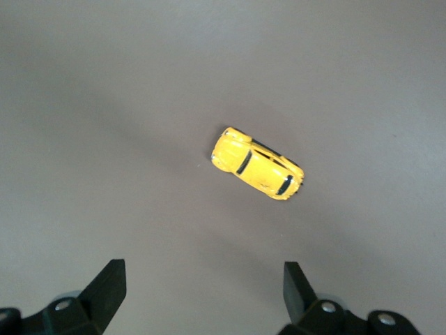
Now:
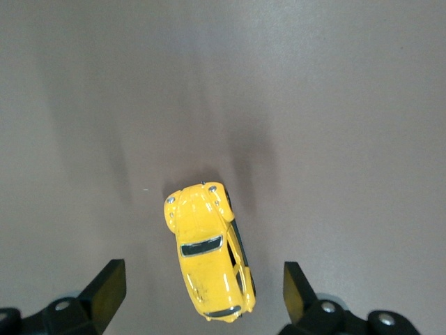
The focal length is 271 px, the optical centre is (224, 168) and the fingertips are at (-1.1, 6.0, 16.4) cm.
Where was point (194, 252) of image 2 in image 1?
[243, 168]
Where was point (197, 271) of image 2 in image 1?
[253, 174]
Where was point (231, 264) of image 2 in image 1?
[267, 158]
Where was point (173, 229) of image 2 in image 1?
[225, 169]
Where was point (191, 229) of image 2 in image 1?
[233, 160]
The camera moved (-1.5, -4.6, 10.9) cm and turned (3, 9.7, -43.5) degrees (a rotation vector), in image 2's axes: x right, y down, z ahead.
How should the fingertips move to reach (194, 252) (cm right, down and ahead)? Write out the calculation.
Match in image 1: (243, 168)
Lens distortion: small
With the camera's turn undone = (243, 168) rotated by (-3, -9.7, 43.5) degrees = (191, 177)
Disparity in y = 177 - 252 = -75 px
Pixels from centre = 177 - 168 = 9 px
Depth = (focal length * move down - pixels from centre * move ahead) / disparity = (271 * (-4.6) - 9 * 10.9) / (-75) = (-1246.6 - 98.1) / (-75) = -1344.7 / (-75) = 17.9 cm
Right of the camera = (x - centre x) * depth / focal length = (194 - 224) * 17.9 / 271 = -2.0 cm
Down from the camera = (y - centre y) * depth / focal length = (252 - 168) * 17.9 / 271 = 5.5 cm
Offset = (right, down, depth) - fingertips = (-2.0, 5.5, 17.9) - (-1.1, 6.0, 16.4) = (-0.9, -0.5, 1.5) cm
Between the fingers? no
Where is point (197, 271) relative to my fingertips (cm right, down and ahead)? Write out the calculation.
Match in image 1: (253, 174)
Lens distortion: small
With the camera's turn undone = (253, 174) rotated by (-3, -9.7, 43.5) degrees = (194, 189)
Disparity in y = 189 - 271 = -82 px
Pixels from centre = 189 - 168 = 21 px
Depth = (focal length * move down - pixels from centre * move ahead) / disparity = (271 * (-4.6) - 21 * 10.9) / (-82) = (-1246.6 - 228.9) / (-82) = -1475.5 / (-82) = 18.0 cm
Right of the camera = (x - centre x) * depth / focal length = (197 - 224) * 18.0 / 271 = -1.8 cm
Down from the camera = (y - centre y) * depth / focal length = (271 - 168) * 18.0 / 271 = 6.8 cm
Offset = (right, down, depth) - fingertips = (-1.8, 6.8, 18.0) - (-1.1, 6.0, 16.4) = (-0.7, 0.8, 1.6) cm
Between the fingers? no
